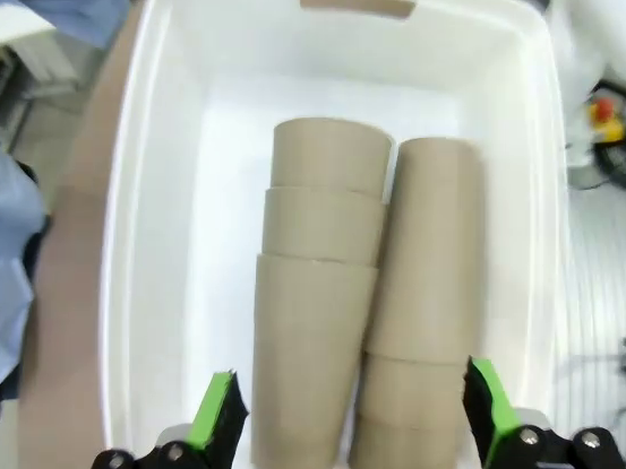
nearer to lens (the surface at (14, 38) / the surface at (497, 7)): The surface at (497, 7)
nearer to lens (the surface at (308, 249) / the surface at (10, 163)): The surface at (308, 249)
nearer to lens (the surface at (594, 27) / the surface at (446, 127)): The surface at (446, 127)
